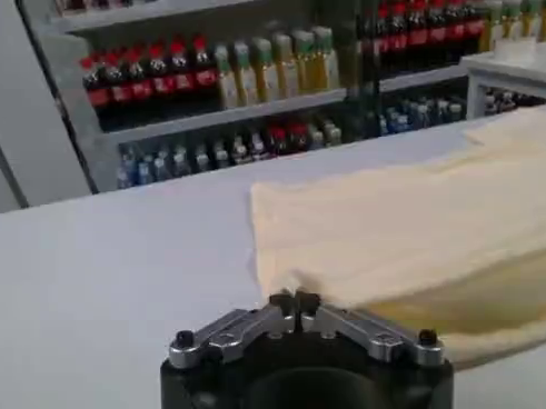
Query: Can you tell me whether the spot at x=405, y=40 or the spot at x=117, y=201 is closer to the camera?
Result: spot at x=117, y=201
Query: Can you tell me whether the spot at x=38, y=225 or the spot at x=354, y=39 is closer to the camera?
Result: spot at x=38, y=225
Query: Can you tell me whether the spot at x=204, y=291 or the spot at x=327, y=63 is closer to the camera?
Result: spot at x=204, y=291
